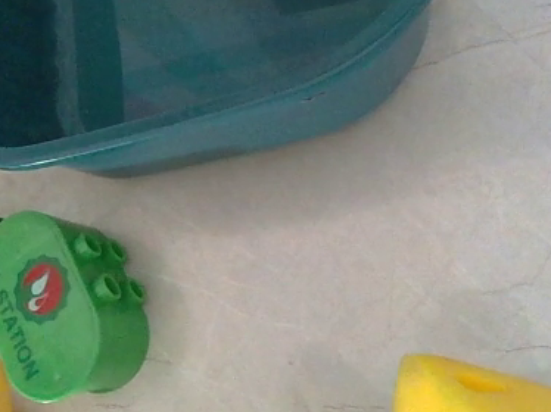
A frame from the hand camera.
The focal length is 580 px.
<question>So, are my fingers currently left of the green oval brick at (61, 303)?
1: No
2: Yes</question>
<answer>1</answer>
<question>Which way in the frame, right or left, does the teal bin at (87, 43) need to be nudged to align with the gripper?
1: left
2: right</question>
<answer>2</answer>
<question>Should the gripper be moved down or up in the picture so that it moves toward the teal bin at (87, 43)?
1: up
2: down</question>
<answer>1</answer>
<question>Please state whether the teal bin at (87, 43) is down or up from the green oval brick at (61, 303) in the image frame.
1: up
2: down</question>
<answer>1</answer>
